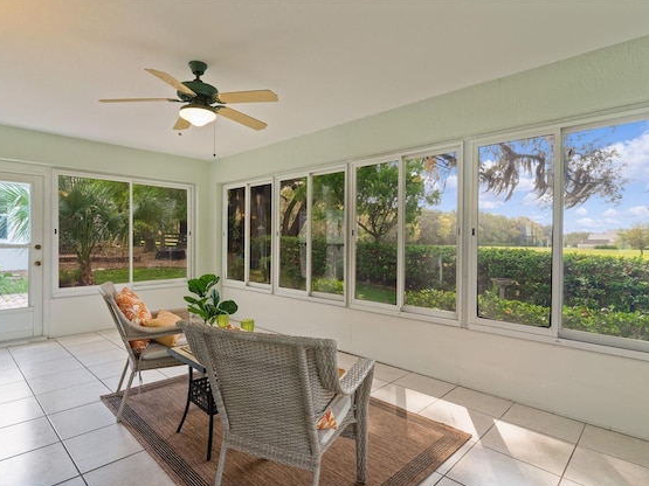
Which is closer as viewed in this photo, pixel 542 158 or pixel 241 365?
pixel 241 365

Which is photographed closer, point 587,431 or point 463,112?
point 587,431

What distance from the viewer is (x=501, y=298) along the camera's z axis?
9.81ft

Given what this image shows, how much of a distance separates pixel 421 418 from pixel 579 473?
3.06ft

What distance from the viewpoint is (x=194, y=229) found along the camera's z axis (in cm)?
595

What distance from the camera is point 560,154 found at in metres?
2.69

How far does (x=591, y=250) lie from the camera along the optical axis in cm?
258

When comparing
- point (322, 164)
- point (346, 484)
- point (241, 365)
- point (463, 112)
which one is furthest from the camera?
point (322, 164)

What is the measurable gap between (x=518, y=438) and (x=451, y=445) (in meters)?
0.48

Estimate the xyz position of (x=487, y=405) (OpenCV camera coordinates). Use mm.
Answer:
(1278, 1284, 2777)

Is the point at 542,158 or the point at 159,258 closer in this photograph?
the point at 542,158

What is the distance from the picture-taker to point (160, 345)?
8.82ft

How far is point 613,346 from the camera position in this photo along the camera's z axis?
246cm

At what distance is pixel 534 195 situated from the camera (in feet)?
9.30

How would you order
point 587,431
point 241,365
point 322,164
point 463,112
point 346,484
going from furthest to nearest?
point 322,164 → point 463,112 → point 587,431 → point 346,484 → point 241,365

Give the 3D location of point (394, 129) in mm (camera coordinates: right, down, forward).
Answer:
(712, -1159, 3597)

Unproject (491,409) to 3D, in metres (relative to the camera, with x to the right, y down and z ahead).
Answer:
(1.29, 1.29, 2.72)

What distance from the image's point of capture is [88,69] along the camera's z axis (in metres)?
2.73

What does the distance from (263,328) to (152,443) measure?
288cm

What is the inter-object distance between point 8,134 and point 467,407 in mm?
5600

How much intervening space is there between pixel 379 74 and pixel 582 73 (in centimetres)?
144

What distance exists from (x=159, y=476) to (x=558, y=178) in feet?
10.8

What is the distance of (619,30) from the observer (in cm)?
223
